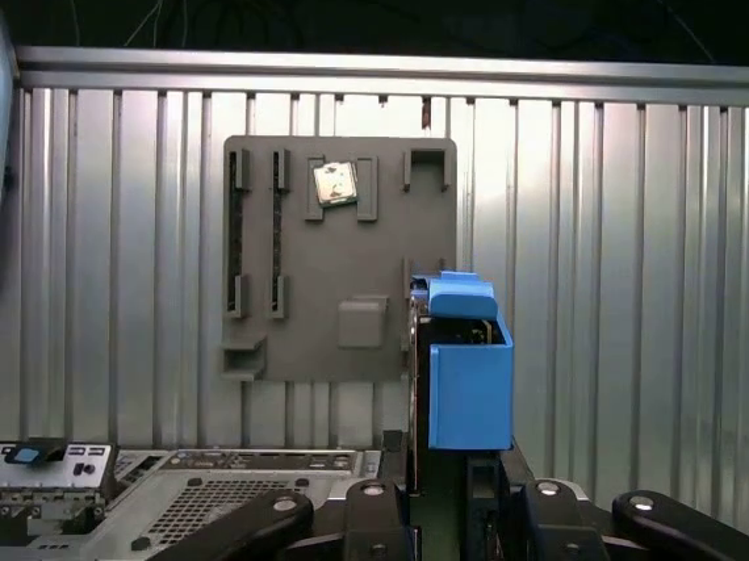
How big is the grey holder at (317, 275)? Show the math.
Actual size ≈ 21.6 cm
Opposite edges: (338, 380), (340, 138)
Size in pixels = √((340 − 338)² + (380 − 138)²) = 242 px
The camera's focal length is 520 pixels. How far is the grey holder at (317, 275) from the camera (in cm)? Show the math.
Depth = focal length × actual size ÷ size in pixels = 520 × 21.6 ÷ 242 = 46.4 cm
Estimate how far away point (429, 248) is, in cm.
46.7
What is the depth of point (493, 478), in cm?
12.1
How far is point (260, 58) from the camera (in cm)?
46.9
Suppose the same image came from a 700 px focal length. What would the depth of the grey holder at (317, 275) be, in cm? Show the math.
Depth = focal length × actual size ÷ size in pixels = 700 × 21.6 ÷ 242 = 62.5 cm
